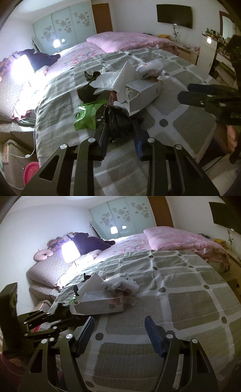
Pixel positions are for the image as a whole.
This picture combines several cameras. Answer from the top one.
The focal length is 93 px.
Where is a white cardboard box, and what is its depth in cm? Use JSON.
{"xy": [143, 93], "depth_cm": 14.2}
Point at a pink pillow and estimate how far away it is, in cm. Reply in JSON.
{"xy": [120, 40], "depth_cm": 75.5}
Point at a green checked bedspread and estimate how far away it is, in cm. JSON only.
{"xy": [173, 114], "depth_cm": 15.5}
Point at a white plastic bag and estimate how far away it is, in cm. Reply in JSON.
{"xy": [151, 67], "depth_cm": 15.9}
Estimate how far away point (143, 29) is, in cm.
209.2
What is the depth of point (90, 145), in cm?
7.0
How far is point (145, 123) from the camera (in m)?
0.151
